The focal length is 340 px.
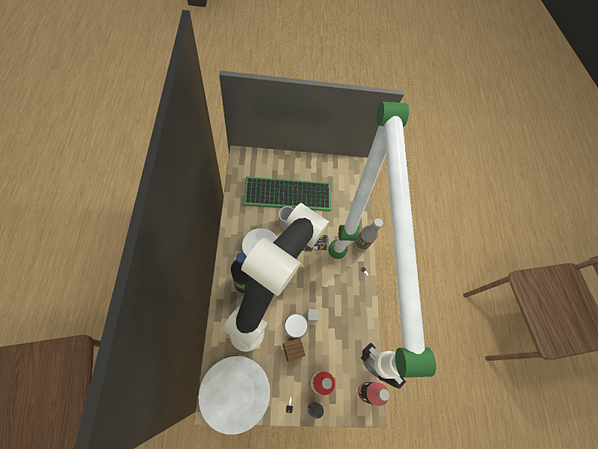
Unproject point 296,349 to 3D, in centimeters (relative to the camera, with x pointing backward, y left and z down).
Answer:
(-114.1, 0.9, 41.5)

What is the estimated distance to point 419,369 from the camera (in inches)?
25.56

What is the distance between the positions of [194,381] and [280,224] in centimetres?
76.5

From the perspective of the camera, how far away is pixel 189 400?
4.508 ft

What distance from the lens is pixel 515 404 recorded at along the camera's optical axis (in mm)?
1973

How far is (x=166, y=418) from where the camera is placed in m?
1.03

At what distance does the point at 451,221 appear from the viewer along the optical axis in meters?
2.41

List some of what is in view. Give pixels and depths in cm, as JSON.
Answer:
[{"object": "can", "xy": [295, 326], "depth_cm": 119.4}, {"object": "block", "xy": [312, 315], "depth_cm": 121.4}, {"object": "plate", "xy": [234, 395], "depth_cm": 111.6}, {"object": "bottle", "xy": [367, 236], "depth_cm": 123.6}]

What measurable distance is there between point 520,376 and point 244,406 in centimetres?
178.2

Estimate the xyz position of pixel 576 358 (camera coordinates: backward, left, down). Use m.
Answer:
(-2.122, -1.710, 0.822)

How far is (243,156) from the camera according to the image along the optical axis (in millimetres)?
1489

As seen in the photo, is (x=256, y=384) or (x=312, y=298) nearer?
(x=256, y=384)

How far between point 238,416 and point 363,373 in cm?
43.7

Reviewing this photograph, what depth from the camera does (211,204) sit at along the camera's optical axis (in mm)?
1583

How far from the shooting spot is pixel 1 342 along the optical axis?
180.9 centimetres

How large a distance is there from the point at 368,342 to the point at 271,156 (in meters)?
0.85

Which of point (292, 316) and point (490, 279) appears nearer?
point (292, 316)

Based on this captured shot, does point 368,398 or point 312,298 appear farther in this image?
point 312,298
